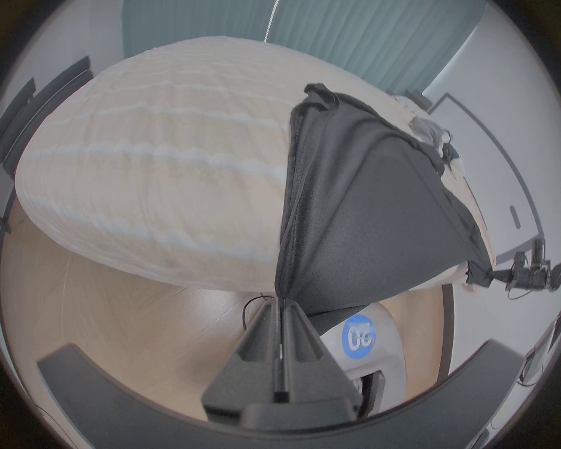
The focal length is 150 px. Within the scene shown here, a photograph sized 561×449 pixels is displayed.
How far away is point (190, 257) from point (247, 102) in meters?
0.207

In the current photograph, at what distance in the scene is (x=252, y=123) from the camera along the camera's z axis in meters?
0.153

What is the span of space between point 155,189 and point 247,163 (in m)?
0.079

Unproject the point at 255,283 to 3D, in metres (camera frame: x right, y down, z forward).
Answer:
(-0.025, 0.058, 0.143)

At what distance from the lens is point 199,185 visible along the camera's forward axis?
4.21 inches

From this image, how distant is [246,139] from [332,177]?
95 millimetres

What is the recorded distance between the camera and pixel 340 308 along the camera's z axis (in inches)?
5.07

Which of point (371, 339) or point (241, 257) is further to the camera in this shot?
point (371, 339)

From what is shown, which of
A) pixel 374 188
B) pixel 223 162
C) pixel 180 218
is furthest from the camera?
pixel 374 188

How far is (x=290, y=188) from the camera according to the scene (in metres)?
0.132

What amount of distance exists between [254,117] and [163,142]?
0.107 m

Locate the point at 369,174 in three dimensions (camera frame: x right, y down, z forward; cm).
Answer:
(11.3, -6.3, 17.0)

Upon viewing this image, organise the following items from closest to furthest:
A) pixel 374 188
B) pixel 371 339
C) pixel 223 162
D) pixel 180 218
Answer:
pixel 180 218 → pixel 223 162 → pixel 374 188 → pixel 371 339

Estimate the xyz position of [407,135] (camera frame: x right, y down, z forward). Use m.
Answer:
(0.377, -0.263, 0.323)

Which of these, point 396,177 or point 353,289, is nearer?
point 353,289

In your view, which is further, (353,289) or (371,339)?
(371,339)

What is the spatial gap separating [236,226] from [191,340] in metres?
0.462

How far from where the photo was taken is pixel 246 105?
16.7 cm

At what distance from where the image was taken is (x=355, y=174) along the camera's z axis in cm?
15.9

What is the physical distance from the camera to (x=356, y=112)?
24.9 cm

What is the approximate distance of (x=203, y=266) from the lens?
4.53 inches

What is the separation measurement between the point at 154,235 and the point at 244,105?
7.36 inches

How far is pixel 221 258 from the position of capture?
11.0 centimetres
